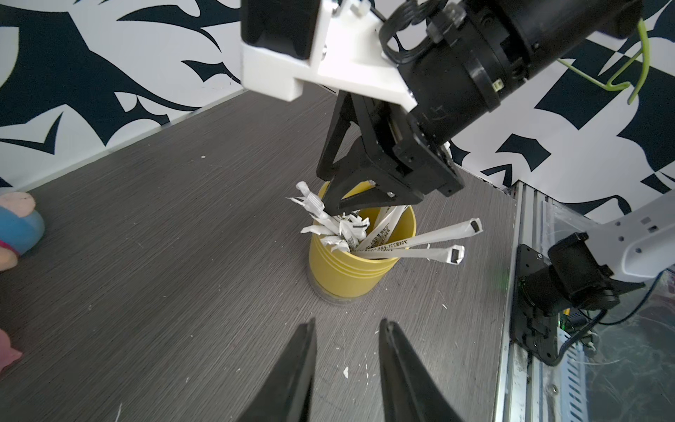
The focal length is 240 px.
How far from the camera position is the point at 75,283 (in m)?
0.292

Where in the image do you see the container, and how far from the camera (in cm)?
(343, 266), 24.9 cm

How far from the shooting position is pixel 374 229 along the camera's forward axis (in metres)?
0.258

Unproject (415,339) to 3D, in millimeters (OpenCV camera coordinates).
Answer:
(105, 188, 347)

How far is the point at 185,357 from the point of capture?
0.276 meters

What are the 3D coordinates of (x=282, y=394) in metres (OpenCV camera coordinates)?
(-0.016, 0.048, 0.063)

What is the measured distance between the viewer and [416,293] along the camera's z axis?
38.8 cm

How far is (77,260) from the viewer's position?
30.7 centimetres

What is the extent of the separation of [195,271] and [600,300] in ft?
1.829

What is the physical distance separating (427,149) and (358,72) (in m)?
0.054

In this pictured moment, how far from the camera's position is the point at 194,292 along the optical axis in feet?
1.038

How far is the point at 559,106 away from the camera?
0.504 metres

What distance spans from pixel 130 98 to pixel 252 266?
1.188ft

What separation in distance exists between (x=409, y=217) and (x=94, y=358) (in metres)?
0.376

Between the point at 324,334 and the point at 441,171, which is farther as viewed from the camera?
the point at 324,334

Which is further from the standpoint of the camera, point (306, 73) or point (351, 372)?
point (351, 372)

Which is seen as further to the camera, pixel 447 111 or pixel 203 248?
pixel 203 248

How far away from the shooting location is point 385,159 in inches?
5.56
